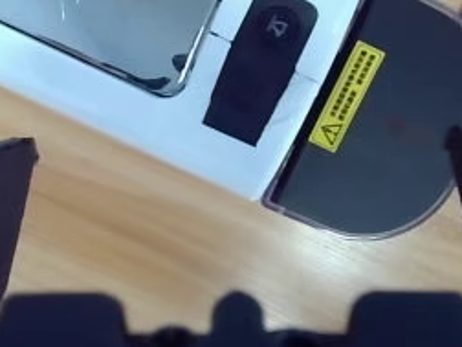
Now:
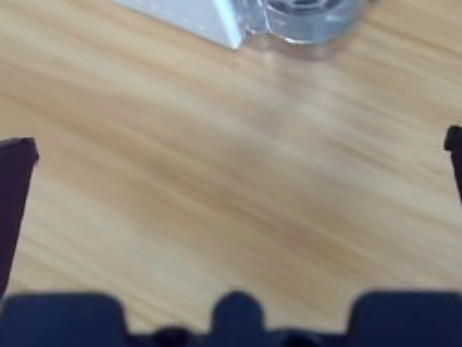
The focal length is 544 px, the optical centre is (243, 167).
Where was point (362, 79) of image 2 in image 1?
hidden
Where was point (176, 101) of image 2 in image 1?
[202, 205]
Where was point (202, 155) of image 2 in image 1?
[228, 252]
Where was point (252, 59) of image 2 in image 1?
hidden
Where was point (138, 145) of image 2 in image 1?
[170, 244]
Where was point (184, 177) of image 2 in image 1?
[213, 271]
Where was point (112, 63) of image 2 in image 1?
[138, 166]
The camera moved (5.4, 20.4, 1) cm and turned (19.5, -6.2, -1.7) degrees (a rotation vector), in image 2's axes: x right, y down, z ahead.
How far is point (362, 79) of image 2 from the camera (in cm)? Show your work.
Same point in image 1: hidden, so can't triangulate
Depth ≈ 34.5 cm
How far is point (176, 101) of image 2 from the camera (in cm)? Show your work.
Same point in image 1: (202, 205)
Lens distortion: small
With the camera's turn undone = (202, 205) rotated by (-19.5, 6.2, 1.7) degrees = (256, 403)
Parallax in y = 403 - 101 = 302 px
Pixels from centre = 403 - 167 = 236 px
Depth = (focal length · move down - pixels from centre · move ahead) / parallax = (544 · 20.4 - 236 · 1) / 302 = (11097.6 - 236) / 302 = 10861.6 / 302 = 36.0 cm
